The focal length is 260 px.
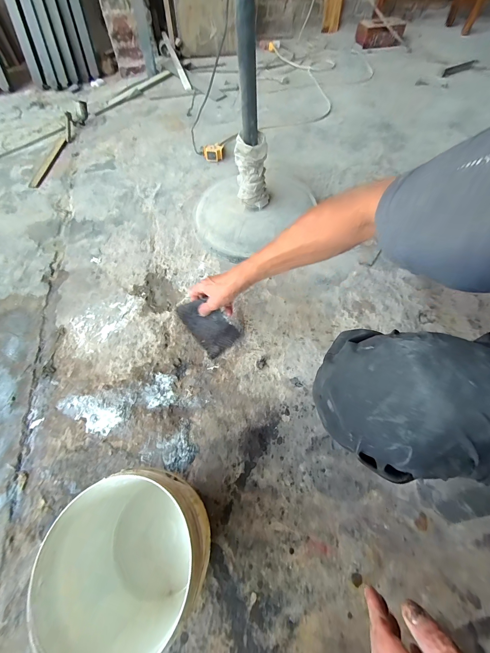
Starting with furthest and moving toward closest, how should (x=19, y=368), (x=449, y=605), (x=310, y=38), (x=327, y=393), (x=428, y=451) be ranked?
(x=310, y=38) > (x=19, y=368) > (x=449, y=605) > (x=327, y=393) > (x=428, y=451)

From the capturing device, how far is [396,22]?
147.1cm

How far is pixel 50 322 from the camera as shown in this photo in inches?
28.32

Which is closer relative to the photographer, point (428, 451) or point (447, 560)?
point (428, 451)

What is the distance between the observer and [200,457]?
1.772ft

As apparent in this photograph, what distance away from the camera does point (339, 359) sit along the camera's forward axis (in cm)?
22.9

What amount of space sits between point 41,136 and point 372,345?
1617 mm

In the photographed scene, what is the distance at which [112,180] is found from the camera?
39.14 inches

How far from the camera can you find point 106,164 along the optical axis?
1060 mm

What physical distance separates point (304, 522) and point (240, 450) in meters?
0.168

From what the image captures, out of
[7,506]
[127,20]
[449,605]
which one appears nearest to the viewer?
[449,605]

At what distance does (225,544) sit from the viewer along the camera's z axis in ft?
1.543

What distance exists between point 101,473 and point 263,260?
536 mm

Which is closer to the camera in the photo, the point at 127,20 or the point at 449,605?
the point at 449,605

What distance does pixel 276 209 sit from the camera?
32.14 inches

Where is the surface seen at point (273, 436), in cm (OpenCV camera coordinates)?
(6.0, 23.3, 55.4)

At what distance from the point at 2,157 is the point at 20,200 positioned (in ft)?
1.050

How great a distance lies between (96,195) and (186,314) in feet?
2.416

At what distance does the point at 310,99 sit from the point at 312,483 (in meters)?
1.541

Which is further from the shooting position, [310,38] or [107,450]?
[310,38]

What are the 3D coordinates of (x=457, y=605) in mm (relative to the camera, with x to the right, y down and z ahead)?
(342, 447, 420)

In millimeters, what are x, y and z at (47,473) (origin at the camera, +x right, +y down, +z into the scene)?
(-411, 306, 543)

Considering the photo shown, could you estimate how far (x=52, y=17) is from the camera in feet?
4.023
